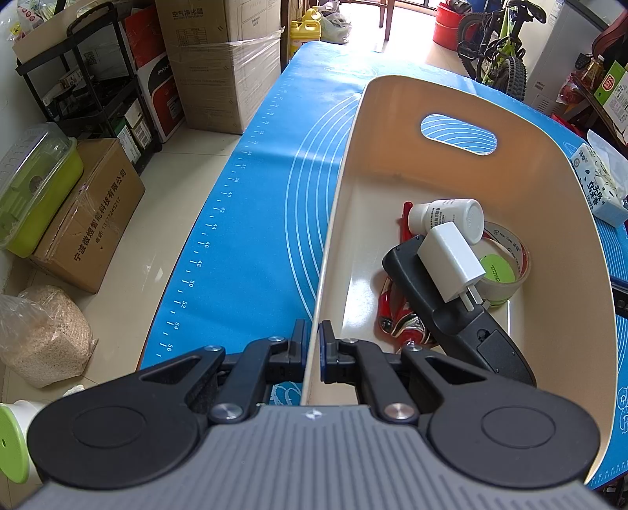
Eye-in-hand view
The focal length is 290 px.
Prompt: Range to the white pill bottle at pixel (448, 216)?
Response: About 21.4 centimetres

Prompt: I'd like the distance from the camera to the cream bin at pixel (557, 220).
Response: About 19.8 centimetres

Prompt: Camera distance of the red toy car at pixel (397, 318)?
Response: About 21.6 centimetres

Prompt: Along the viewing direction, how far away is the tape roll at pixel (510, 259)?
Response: About 24.6 centimetres

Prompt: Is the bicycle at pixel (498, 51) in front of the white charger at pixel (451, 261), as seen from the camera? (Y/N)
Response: N

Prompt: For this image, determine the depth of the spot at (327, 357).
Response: About 9.6 centimetres

